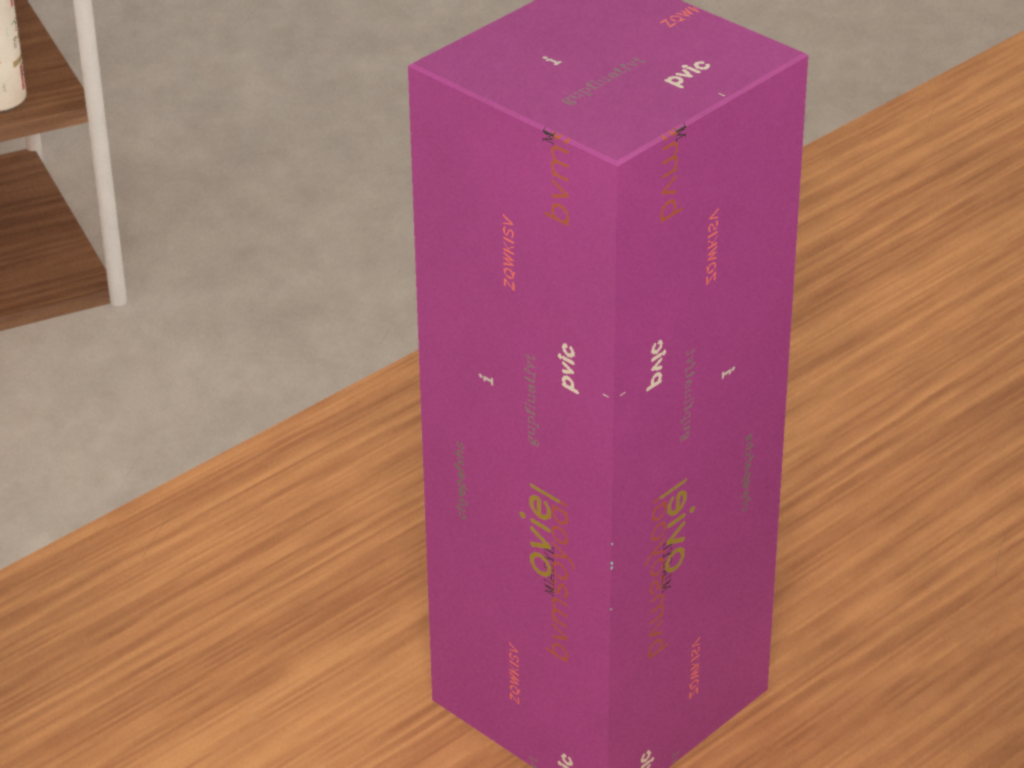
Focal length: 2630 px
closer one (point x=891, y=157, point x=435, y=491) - Point x=435, y=491.
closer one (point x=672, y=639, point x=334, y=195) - Point x=672, y=639.
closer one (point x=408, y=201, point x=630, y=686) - Point x=630, y=686.
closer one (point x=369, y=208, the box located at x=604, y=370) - The box located at x=604, y=370.
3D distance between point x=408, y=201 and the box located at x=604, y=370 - 2.01 m.
